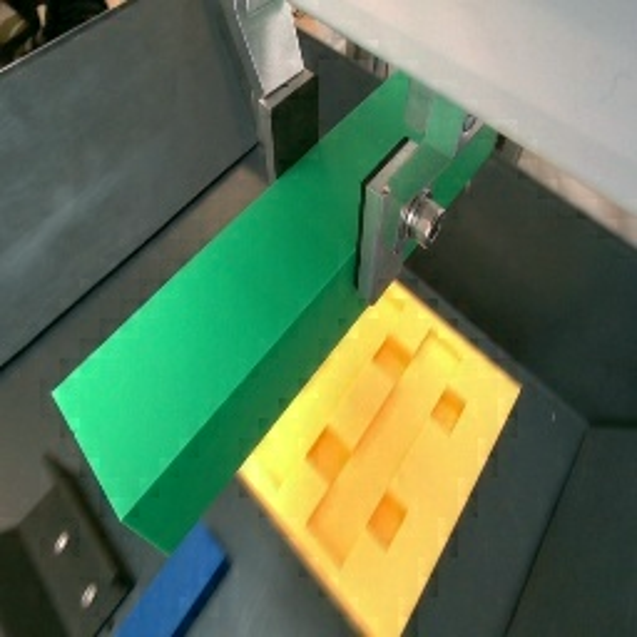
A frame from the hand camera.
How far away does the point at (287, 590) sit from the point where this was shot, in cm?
Looks like 36.0 cm.

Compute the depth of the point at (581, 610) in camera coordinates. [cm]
I'd estimate 31.3 cm.

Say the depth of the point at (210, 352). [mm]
Close to 125 mm.

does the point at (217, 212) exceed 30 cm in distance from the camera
yes

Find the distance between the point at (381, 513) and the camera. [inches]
It's 14.0 in away.

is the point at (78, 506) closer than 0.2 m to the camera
no

